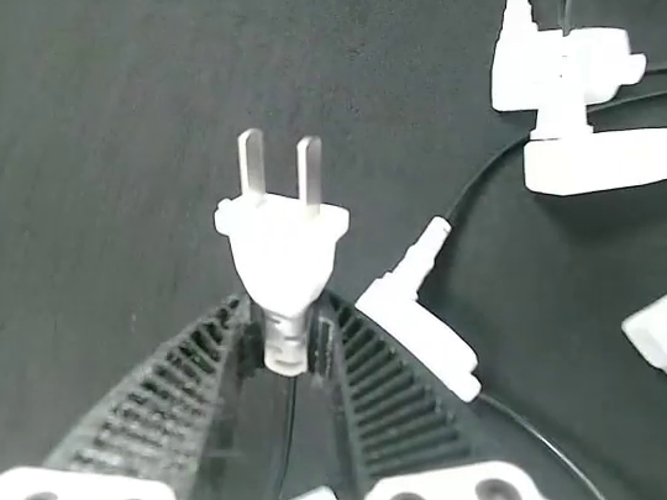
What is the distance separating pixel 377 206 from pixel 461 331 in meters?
0.07

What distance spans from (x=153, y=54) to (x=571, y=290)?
23.6 centimetres

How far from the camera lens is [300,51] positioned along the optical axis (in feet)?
0.91

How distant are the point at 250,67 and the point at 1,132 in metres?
0.15

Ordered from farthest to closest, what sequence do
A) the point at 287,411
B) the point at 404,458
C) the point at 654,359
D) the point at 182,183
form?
1. the point at 182,183
2. the point at 287,411
3. the point at 654,359
4. the point at 404,458

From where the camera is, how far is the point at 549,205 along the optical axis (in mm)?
242

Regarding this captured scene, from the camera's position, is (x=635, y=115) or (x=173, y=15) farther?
(x=173, y=15)

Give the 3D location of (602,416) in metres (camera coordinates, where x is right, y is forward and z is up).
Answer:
(0.105, 0.226, -0.065)

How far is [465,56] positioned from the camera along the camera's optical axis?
0.26m

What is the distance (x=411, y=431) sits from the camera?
8.9 centimetres

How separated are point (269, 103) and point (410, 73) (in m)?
0.07

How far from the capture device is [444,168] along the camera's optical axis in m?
0.25

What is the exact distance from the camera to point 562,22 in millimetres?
252

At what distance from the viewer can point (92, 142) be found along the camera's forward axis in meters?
0.29

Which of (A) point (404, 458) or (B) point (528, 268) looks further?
(B) point (528, 268)

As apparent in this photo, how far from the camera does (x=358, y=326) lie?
0.12 meters

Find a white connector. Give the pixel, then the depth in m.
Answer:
[421,312], 0.223 m

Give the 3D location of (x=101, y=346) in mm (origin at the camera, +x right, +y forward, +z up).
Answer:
(-113, 272, -47)
